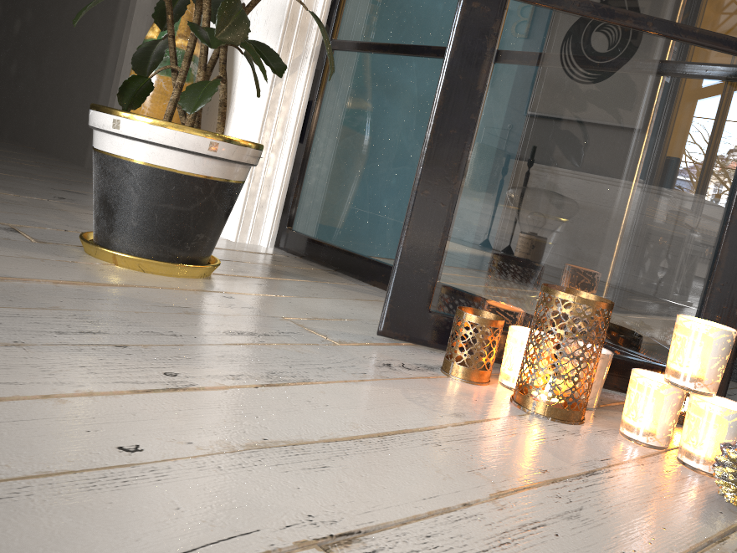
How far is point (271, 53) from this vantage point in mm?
1588

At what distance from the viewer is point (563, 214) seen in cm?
132

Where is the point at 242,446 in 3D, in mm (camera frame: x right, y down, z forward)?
(-125, 167, 743)

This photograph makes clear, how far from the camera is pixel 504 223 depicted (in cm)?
132

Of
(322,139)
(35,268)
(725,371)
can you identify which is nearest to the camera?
(35,268)

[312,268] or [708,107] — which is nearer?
[708,107]

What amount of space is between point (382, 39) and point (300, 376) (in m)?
1.30

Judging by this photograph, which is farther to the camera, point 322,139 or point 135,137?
point 322,139

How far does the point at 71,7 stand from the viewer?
3.72 meters

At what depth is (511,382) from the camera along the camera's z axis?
1.21 m

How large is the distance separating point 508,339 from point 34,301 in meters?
0.73

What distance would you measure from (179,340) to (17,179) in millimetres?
1671

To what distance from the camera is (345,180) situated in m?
2.09

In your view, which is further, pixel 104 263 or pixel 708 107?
pixel 104 263

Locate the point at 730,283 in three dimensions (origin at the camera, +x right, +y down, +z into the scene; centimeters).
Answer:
(65, 1, 133)

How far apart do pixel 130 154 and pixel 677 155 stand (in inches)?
39.5

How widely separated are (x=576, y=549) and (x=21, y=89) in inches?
165

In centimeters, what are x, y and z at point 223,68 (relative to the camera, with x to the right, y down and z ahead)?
(-30, -43, 152)

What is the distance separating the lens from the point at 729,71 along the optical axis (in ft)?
4.22

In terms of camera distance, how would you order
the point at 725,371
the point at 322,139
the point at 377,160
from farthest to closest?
the point at 322,139 → the point at 377,160 → the point at 725,371

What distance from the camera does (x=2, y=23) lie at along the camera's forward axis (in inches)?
173

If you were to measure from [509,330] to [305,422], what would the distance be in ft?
1.61

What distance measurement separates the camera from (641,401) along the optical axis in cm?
108
